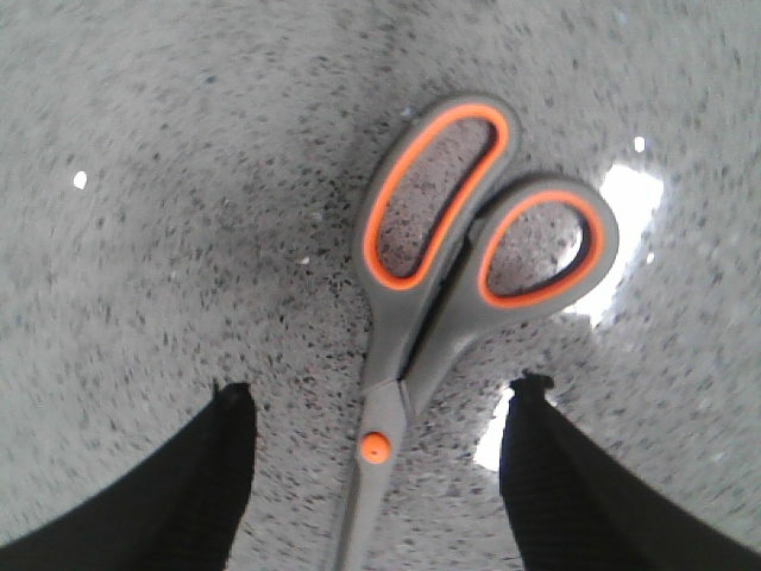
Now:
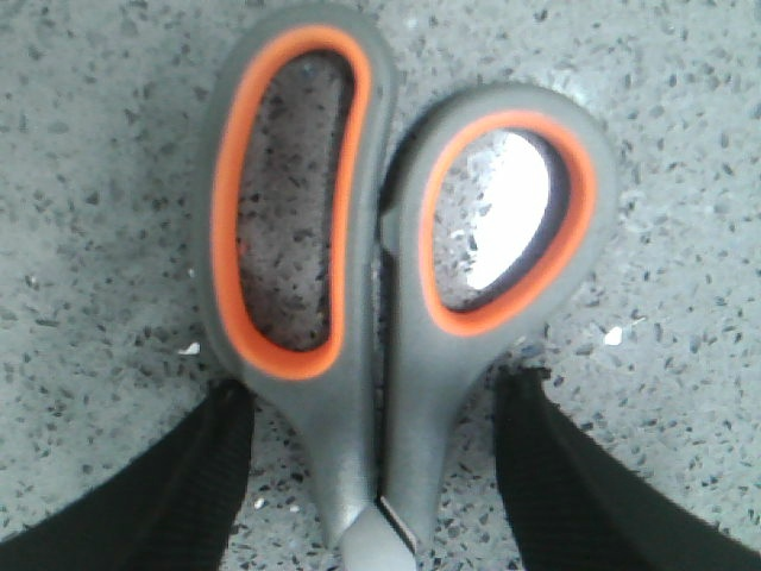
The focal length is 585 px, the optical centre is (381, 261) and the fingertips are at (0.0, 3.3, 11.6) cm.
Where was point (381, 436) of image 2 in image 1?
[413, 342]
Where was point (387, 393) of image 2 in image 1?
[431, 316]
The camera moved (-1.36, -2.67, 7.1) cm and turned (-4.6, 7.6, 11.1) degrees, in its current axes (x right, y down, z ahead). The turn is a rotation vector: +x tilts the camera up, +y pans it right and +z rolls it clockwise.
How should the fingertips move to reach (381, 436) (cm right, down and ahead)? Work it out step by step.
Match in image 1: (413, 342)
Lens distortion: small
Without the rotation = (413, 342) rotated by (4.6, -7.6, -11.1) degrees = (346, 295)
Disparity in y = 295 - 436 = -141 px
Pixels from centre = 295 - 261 = 34 px
Depth = (focal length · move down - pixels from centre · move ahead) / disparity = (585 · (-2.67) - 34 · 7.1) / (-141) = (-1561.95 - 241.4) / (-141) = -1803.35 / (-141) = 12.8 cm
Right of the camera = (x - centre x) · depth / focal length = (381 - 381) · 12.8 / 585 = 0.0 cm
Down from the camera = (y - centre y) · depth / focal length = (436 - 261) · 12.8 / 585 = 3.8 cm
From the fingertips = (right, down, depth) - fingertips = (0.0, 3.8, 12.8) - (0.0, 3.3, 11.6) = (0.0, 0.5, 1.2) cm
Would the fingertips close on that exact spot? maybe
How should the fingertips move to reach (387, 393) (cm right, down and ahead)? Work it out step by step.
Match in image 1: (431, 316)
Lens distortion: small
Without the rotation = (431, 316) rotated by (4.6, -7.6, -11.1) degrees = (359, 266)
Disparity in y = 266 - 393 = -127 px
Pixels from centre = 266 - 261 = 5 px
Depth = (focal length · move down - pixels from centre · move ahead) / disparity = (585 · (-2.67) - 5 · 7.1) / (-127) = (-1561.95 - 35.5) / (-127) = -1597.45 / (-127) = 12.6 cm
Right of the camera = (x - centre x) · depth / focal length = (387 - 381) · 12.6 / 585 = 0.1 cm
Down from the camera = (y - centre y) · depth / focal length = (393 - 261) · 12.6 / 585 = 2.8 cm
From the fingertips = (right, down, depth) - fingertips = (0.1, 2.8, 12.6) - (0.0, 3.3, 11.6) = (0.1, -0.5, 1.0) cm
Would the fingertips close on that exact spot? maybe
